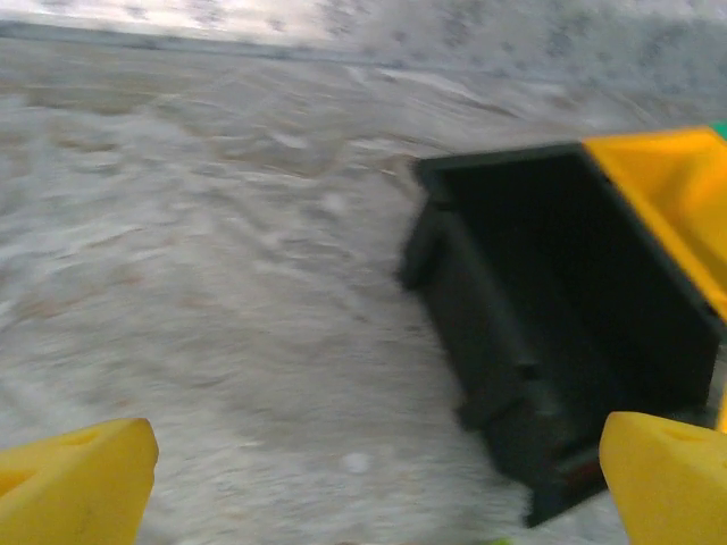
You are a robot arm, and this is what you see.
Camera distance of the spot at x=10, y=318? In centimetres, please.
23.2cm
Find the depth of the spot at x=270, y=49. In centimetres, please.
40.0cm
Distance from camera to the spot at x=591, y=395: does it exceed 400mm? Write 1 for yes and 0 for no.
0
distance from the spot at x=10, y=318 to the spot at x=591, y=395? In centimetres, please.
32.6cm
